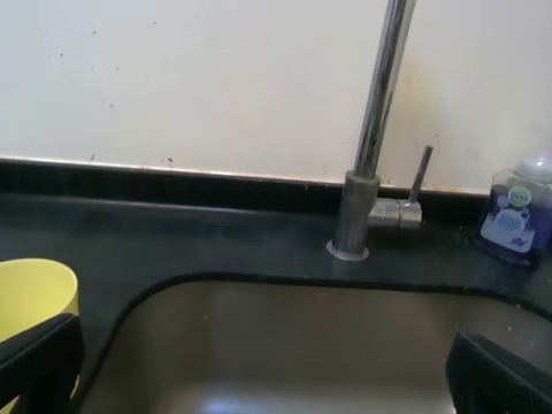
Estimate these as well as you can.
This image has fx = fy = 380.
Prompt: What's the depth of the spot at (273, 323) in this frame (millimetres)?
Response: 407 mm, roughly.

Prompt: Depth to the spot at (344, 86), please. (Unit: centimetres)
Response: The camera is 46.1 cm from the spot at (344, 86).

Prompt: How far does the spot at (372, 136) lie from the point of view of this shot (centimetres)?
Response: It's about 37.2 cm away.

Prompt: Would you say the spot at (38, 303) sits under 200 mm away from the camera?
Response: no

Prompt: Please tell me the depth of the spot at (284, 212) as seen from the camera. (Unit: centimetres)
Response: Approximately 51.3 cm.

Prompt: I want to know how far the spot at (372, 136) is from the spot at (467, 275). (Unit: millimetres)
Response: About 195 mm.

